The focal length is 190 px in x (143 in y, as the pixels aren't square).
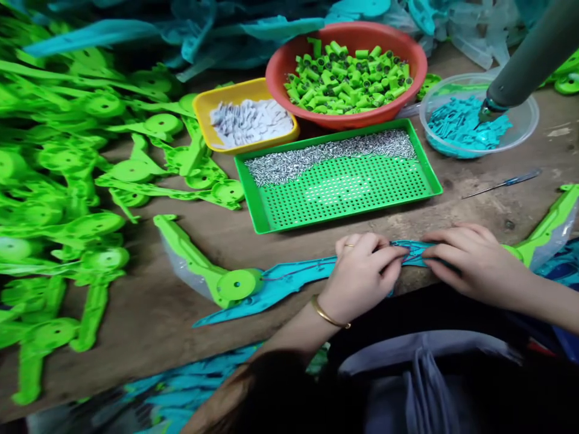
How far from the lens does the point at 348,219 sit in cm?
27.3

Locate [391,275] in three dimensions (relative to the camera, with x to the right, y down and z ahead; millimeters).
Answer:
(107, 89, 197)

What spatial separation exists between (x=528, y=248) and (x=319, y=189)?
293 millimetres

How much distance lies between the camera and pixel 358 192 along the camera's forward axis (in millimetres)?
261

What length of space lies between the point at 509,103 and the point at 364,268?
234mm

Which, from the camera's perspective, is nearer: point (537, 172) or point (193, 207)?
point (537, 172)

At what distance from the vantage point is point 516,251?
14.7 centimetres

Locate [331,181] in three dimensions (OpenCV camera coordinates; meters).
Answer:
(0.056, -0.066, 0.280)

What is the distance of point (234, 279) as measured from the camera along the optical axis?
0.985ft

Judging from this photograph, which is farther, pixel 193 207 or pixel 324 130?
pixel 193 207

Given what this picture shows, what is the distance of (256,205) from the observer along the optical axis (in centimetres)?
30.4

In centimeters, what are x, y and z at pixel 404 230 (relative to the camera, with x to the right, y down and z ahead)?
(14.8, 2.6, 23.3)

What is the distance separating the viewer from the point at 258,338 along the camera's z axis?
307 millimetres

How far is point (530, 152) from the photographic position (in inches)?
6.57

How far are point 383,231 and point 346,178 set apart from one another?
0.114m

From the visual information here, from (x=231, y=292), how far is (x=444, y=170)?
1.164 ft

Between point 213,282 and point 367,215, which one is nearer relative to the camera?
point 367,215

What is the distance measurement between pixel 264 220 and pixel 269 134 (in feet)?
0.531

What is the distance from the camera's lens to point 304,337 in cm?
21.2

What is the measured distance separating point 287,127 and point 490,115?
0.837ft

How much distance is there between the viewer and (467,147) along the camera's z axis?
0.638 ft
